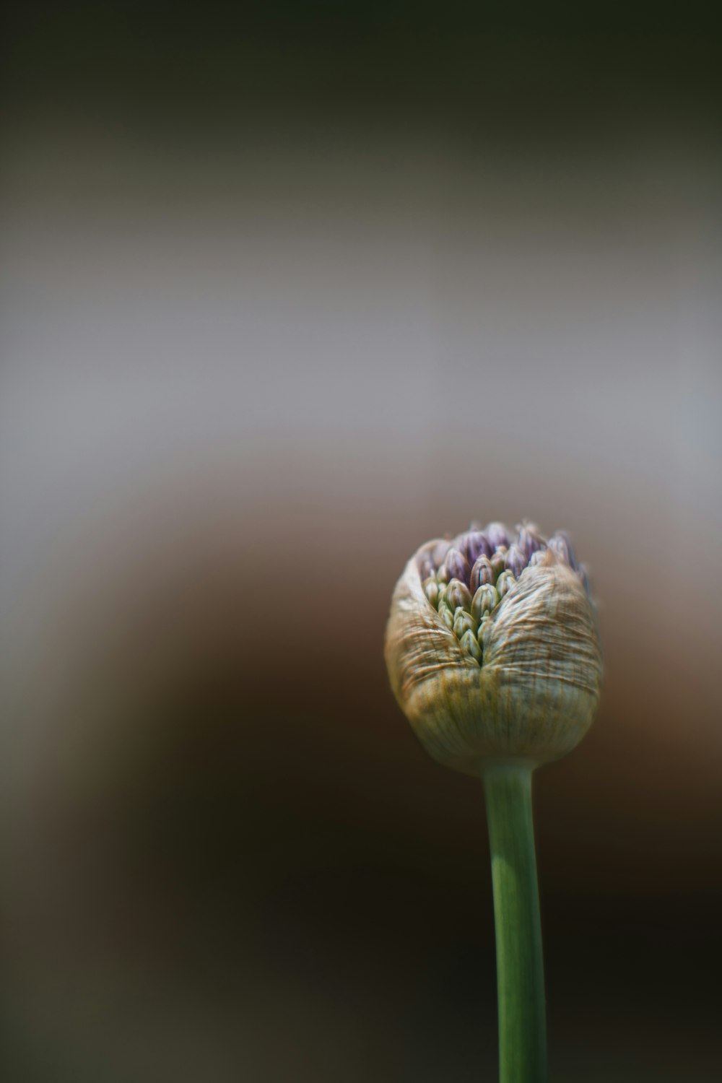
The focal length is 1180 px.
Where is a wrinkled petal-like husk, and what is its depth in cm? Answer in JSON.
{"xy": [509, 677], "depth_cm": 18.6}
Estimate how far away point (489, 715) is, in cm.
18.7
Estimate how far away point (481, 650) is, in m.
0.19
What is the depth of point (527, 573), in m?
0.19
